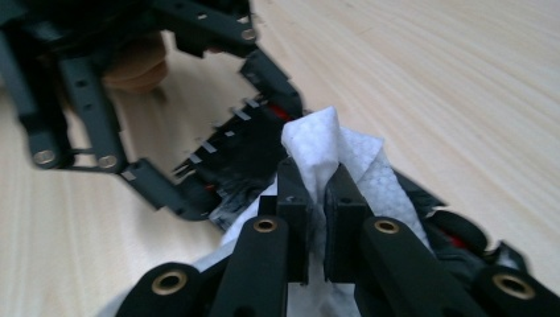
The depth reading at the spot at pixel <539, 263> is 12 centimeters.
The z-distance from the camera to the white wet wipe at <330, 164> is 9 centimeters.
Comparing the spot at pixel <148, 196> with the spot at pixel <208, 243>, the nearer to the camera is the spot at pixel <148, 196>.
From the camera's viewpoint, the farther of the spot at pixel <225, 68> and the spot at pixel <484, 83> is the spot at pixel <225, 68>.
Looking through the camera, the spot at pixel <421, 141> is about 17 centimeters away.
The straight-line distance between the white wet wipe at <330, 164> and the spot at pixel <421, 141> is 10 centimeters.
